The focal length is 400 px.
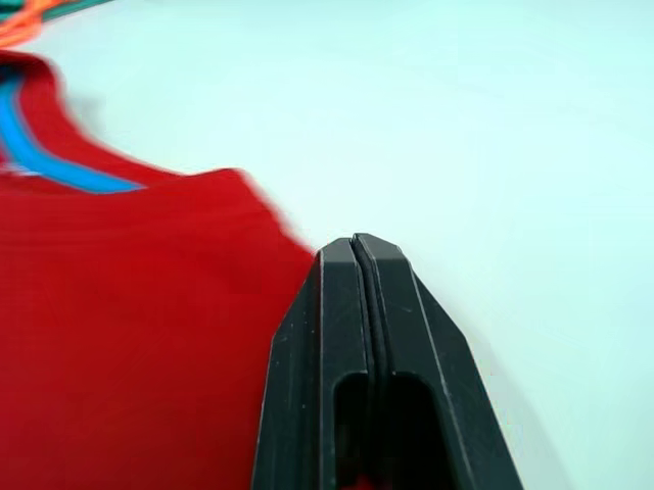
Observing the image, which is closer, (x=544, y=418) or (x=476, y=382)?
(x=476, y=382)

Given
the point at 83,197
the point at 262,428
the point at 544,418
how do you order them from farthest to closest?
the point at 83,197 > the point at 544,418 > the point at 262,428

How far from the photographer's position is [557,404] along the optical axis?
0.083m

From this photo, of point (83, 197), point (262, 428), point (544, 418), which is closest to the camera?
point (262, 428)

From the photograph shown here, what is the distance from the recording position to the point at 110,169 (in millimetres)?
142

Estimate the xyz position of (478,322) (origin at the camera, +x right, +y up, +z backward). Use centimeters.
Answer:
(3.7, -2.0, -9.8)

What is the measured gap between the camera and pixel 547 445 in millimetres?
77

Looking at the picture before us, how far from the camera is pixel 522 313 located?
3.93 inches

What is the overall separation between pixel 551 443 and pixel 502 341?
0.91 inches

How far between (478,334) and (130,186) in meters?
0.116

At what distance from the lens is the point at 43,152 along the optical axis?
148mm

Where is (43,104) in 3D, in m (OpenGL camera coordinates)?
(-0.120, 0.058, -0.168)

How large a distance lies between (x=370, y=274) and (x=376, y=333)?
0.54 inches

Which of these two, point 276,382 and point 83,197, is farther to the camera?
point 83,197

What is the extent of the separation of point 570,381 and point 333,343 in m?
0.061

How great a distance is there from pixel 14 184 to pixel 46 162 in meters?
0.013

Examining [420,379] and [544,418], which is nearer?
[420,379]

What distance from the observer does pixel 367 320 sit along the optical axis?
6.4cm

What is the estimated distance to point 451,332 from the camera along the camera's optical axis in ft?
0.211

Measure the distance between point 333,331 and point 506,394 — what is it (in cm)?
4.7

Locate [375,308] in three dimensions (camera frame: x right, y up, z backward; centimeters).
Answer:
(0.8, -1.1, -6.6)

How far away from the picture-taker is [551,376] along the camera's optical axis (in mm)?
87

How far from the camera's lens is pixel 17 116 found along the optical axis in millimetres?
160
